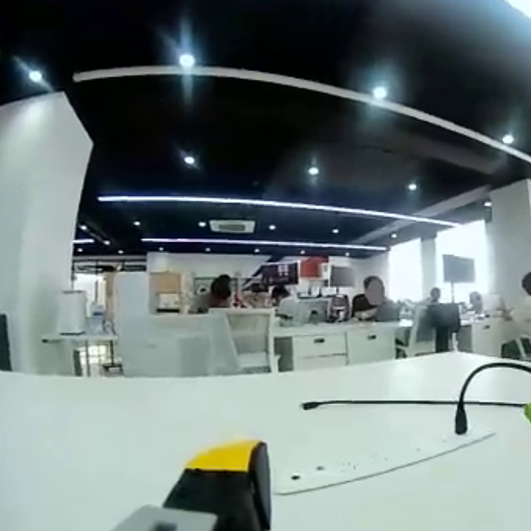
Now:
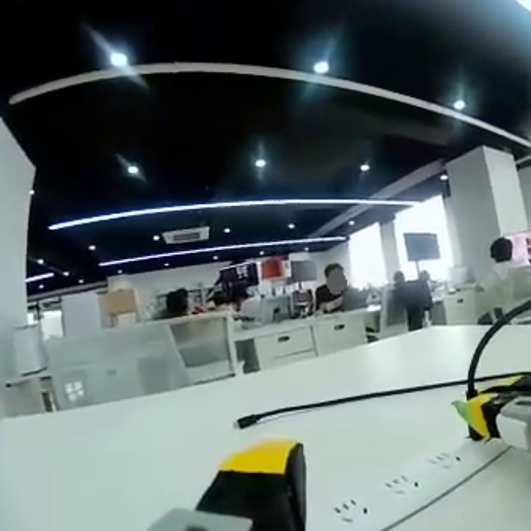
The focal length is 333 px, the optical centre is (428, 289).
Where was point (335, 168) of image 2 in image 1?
[382, 184]
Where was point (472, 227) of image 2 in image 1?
[508, 255]
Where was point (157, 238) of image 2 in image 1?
[203, 224]
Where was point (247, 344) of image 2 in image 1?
[284, 341]
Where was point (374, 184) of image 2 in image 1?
[419, 203]
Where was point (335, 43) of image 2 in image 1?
[392, 70]
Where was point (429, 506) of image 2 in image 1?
[421, 462]
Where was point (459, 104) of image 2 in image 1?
[506, 138]
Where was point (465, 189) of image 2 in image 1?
[506, 218]
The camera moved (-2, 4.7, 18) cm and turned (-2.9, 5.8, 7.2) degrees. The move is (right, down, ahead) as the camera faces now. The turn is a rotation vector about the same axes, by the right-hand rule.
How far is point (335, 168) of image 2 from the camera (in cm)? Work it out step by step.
Same point in image 1: (382, 184)
Lens distortion: too large to triangulate
Estimated depth ≈ 450.3 cm
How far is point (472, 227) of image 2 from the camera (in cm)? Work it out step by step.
Same point in image 1: (508, 255)
Lens distortion: small
With the camera's turn undone = (508, 255) rotated by (2.9, -5.8, -7.2) degrees = (468, 231)
Shift in x = 468 − 472 = -4 px, too small to triangulate
Estimated depth ≈ 445.1 cm
